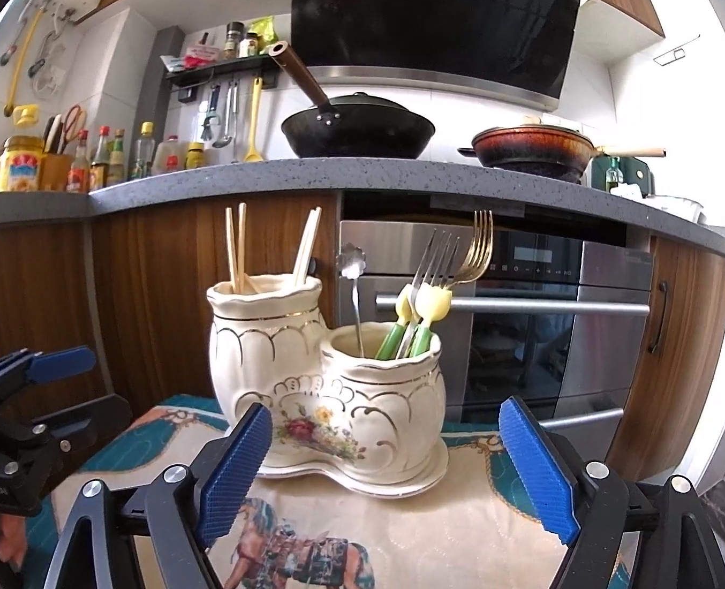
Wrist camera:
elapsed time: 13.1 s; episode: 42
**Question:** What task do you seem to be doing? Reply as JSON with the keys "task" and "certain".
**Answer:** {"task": "picking up or sorting utensils at the ceramic holder", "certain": false}

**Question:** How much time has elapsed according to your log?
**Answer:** 13.1 s

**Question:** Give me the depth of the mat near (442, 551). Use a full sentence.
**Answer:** The range from the camera to the mat near (442, 551) is 0.156 metres.

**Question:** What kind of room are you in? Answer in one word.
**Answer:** Kitchen

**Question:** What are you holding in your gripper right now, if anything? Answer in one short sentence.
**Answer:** My gripper is open and isn't holding anything.

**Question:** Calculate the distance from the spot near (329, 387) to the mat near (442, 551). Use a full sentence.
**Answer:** The estimated distance from the mat near (442, 551) to the spot near (329, 387) is 0.131 metres.

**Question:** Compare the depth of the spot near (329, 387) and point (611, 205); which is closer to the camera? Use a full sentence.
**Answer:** Between point (611, 205) and the spot near (329, 387), the nearer to the camera turns out to be the spot near (329, 387).

